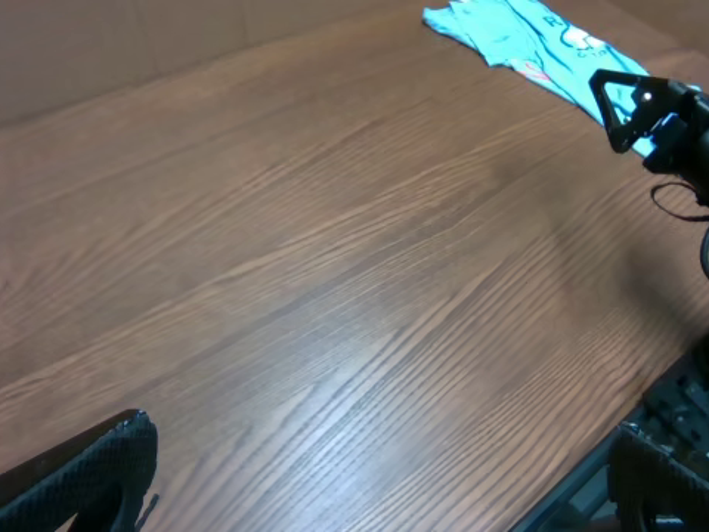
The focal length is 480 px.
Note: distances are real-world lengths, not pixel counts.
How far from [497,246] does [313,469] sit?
323 mm

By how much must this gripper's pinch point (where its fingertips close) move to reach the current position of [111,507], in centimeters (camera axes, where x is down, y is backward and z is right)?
(0.8, 1.0, -4.7)

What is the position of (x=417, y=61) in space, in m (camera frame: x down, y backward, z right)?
(-0.333, -0.775, 0.103)

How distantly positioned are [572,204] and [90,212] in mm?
594

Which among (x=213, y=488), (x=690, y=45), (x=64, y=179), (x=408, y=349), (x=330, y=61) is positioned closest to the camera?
(x=213, y=488)

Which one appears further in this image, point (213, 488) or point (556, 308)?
point (556, 308)

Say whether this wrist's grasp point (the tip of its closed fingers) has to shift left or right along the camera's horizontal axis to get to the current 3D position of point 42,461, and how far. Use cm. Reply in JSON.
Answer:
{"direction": "left", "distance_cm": 5.0}

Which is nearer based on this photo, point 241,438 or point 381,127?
point 241,438

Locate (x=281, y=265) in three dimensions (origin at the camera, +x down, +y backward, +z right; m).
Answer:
(-0.001, -0.545, -0.081)

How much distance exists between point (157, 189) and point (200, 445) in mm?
322

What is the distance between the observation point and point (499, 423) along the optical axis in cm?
44.8

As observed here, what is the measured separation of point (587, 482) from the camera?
405 millimetres

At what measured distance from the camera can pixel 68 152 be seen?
63.6 centimetres

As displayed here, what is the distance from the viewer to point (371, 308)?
20.32 inches

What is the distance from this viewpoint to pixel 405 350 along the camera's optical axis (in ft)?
1.604

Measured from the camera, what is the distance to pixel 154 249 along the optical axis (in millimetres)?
553

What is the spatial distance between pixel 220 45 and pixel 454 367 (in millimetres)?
606

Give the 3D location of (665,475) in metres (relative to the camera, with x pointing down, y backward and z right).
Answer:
(0.034, -0.074, 0.050)

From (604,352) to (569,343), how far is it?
0.038 m

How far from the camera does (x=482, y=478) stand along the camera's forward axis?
42.1 centimetres

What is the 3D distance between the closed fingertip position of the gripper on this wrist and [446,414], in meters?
0.383

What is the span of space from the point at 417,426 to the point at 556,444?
0.433 ft

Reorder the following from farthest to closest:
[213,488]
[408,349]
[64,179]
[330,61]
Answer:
1. [330,61]
2. [64,179]
3. [408,349]
4. [213,488]

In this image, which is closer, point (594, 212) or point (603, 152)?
point (594, 212)

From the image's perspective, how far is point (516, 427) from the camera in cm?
44.6

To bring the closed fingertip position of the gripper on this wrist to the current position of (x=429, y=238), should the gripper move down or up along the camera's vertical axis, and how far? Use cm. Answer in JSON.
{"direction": "up", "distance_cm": 6.7}

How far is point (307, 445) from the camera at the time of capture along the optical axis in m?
0.435
